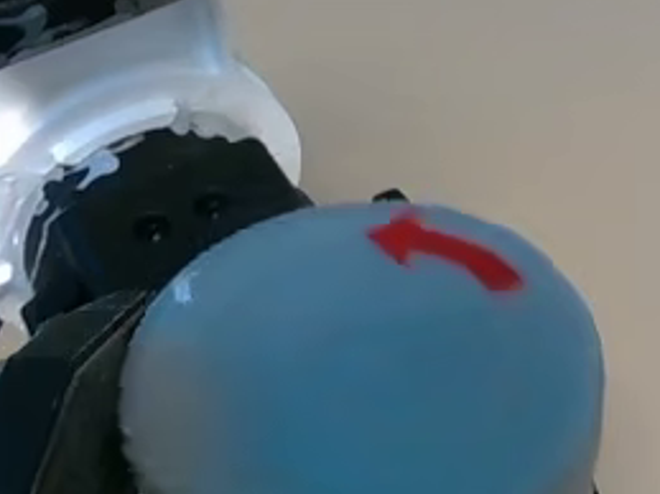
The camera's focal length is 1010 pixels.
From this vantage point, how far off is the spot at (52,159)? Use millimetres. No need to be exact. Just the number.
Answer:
180
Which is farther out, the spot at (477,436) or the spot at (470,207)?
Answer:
spot at (470,207)
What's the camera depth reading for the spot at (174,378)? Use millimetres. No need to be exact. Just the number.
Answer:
106
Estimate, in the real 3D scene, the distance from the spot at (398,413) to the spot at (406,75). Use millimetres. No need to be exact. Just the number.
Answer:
410
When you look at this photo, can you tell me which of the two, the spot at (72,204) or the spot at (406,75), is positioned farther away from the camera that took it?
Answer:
spot at (406,75)
